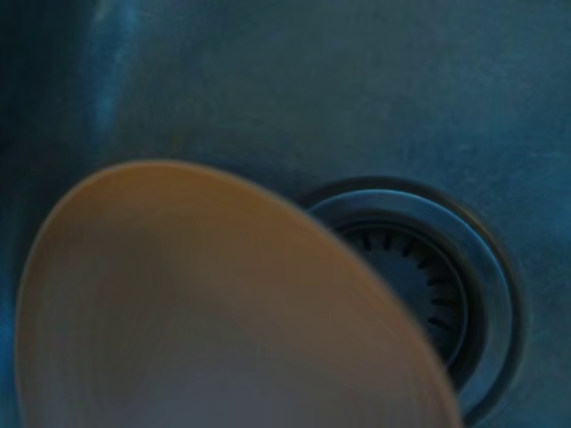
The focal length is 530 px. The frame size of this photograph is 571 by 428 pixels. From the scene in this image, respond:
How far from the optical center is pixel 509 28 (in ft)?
0.74

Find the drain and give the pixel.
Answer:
(420, 285)

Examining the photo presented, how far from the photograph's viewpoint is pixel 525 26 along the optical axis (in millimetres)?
225

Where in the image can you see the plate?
(205,312)
